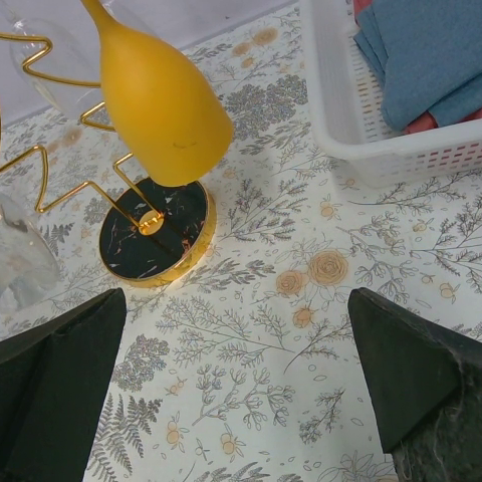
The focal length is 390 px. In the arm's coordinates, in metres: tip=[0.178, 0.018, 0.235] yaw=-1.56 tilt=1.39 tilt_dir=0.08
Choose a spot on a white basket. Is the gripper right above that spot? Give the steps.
White basket: pixel (341, 117)
Spot straight below the gripper: (337, 387)
Gap right in the picture ~ 0.043 m
Gap up in the picture ~ 0.251 m
Picture right, in the arm's axes = (cos(yaw), sin(yaw)) = (cos(-1.56), sin(-1.56)) = (0.011, -1.000)
Picture up, in the arm's axes = (-sin(yaw), cos(yaw)) = (1.000, 0.011)
Move = gap right * picture right + gap up * picture up = 0.043 * (0.011, -1.000) + 0.251 * (1.000, 0.011) = (0.251, -0.040) m
Target = tip + move = (0.178, 0.018) + (0.251, -0.040) = (0.429, -0.022) m
Distance to move = sqrt(0.251**2 + (-0.040)**2) = 0.254 m
Lined up (within 0.02 m)? 0.254 >= 0.02, so no
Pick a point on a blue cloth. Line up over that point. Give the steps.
Blue cloth: pixel (444, 57)
Spot straight below the gripper: (337, 387)
Gap right in the picture ~ 0.138 m
Gap up in the picture ~ 0.254 m
Picture right, in the arm's axes = (cos(yaw), sin(yaw)) = (cos(-1.56), sin(-1.56)) = (0.011, -1.000)
Picture up, in the arm's axes = (-sin(yaw), cos(yaw)) = (1.000, 0.011)
Move = gap right * picture right + gap up * picture up = 0.138 * (0.011, -1.000) + 0.254 * (1.000, 0.011) = (0.256, -0.135) m
Target = tip + move = (0.178, 0.018) + (0.256, -0.135) = (0.434, -0.117) m
Distance to move = sqrt(0.256**2 + (-0.135)**2) = 0.289 m
Lined up before moving (within 0.02 m)? 0.289 >= 0.02, so no
